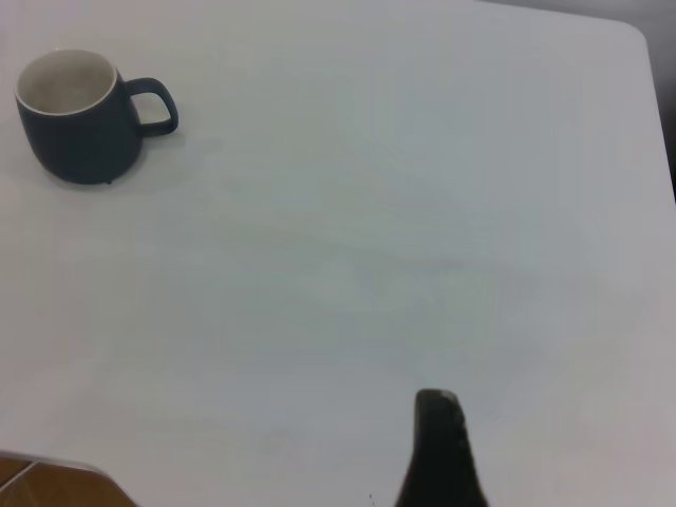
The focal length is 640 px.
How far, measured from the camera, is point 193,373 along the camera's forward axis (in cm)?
47.9

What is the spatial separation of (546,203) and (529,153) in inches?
2.25

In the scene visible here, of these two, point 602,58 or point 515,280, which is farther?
point 602,58

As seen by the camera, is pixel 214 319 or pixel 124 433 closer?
pixel 124 433

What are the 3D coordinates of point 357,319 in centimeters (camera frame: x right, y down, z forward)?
(2.0, 4.8, 50.7)

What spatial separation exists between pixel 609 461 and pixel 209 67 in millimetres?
497

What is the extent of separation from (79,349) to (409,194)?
299 mm

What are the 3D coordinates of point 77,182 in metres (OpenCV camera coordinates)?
(-0.220, -0.066, 0.559)

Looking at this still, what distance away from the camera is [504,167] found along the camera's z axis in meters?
0.592

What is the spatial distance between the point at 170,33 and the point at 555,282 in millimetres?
451

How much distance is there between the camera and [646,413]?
0.476 metres

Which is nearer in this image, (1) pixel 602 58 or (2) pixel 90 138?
(2) pixel 90 138

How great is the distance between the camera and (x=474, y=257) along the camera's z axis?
0.541 m

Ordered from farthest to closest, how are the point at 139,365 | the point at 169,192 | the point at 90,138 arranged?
the point at 169,192
the point at 90,138
the point at 139,365

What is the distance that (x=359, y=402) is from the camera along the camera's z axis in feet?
1.549

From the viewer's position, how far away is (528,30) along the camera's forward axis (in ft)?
2.262

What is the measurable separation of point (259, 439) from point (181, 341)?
0.098m

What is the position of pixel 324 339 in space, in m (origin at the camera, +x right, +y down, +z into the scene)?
(-0.006, 0.063, 0.497)

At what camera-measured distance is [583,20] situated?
700 mm

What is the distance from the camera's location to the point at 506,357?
495 mm

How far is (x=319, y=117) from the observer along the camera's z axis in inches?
24.21

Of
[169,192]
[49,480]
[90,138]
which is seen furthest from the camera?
[169,192]

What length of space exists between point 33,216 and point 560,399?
448 mm
